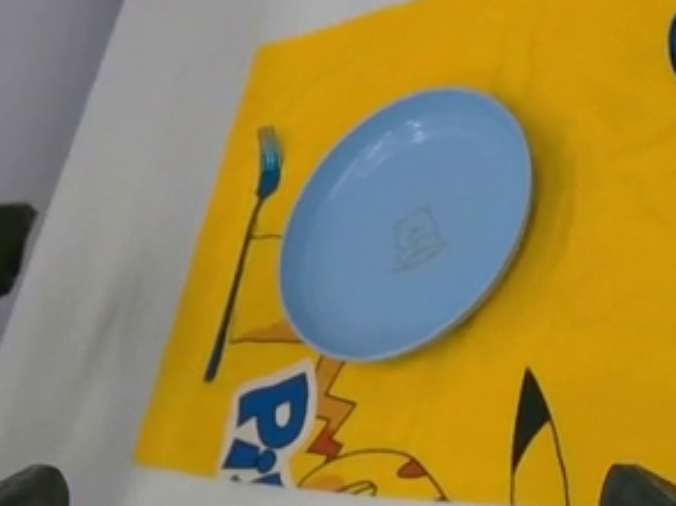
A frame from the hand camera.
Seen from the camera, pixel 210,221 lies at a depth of 77.0 centimeters.
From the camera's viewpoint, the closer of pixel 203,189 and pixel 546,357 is pixel 546,357.
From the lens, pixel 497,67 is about 63.4 centimeters away.
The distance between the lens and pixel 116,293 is 81.8 centimeters.
